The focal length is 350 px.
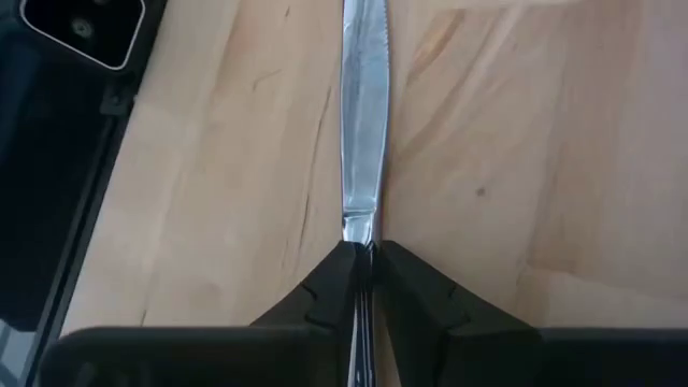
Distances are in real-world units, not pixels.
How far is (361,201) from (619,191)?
2.04 inches

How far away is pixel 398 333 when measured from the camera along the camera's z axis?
0.077 meters

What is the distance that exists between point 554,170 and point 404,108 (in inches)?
1.36

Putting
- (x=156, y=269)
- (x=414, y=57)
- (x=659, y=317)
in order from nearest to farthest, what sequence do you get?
(x=659, y=317) → (x=414, y=57) → (x=156, y=269)

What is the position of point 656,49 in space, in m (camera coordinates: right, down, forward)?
(0.061, -0.028, 0.067)

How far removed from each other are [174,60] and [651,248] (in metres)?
0.144

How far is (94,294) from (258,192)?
0.083 m

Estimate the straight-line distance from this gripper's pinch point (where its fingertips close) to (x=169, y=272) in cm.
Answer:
6.7

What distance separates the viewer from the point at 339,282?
0.071 meters

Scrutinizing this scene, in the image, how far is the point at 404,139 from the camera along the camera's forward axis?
0.081m

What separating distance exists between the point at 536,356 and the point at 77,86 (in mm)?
183

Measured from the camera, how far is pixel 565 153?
71 mm

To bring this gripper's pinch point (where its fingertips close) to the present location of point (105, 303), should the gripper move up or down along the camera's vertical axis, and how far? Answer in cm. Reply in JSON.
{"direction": "down", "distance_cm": 2.0}

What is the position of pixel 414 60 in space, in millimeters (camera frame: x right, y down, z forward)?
(17, -32, 82)

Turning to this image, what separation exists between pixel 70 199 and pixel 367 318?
0.131m

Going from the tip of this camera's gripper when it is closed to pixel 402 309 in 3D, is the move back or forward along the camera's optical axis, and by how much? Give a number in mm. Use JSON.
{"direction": "back", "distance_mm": 35}

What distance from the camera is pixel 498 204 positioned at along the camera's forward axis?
0.233 feet

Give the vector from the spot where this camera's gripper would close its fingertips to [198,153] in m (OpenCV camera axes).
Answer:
(-0.057, -0.032, 0.003)

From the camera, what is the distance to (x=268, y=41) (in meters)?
0.102

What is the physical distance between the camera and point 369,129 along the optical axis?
0.085m

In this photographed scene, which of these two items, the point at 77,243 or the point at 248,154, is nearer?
the point at 248,154

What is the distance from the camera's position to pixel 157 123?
0.406 ft

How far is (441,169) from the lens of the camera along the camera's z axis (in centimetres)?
7.7

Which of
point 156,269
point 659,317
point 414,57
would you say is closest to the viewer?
point 659,317

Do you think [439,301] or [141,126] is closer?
[439,301]

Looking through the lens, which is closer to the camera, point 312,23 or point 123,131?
point 312,23

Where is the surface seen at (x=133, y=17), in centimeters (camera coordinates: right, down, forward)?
(-8.1, -7.0, 13.5)
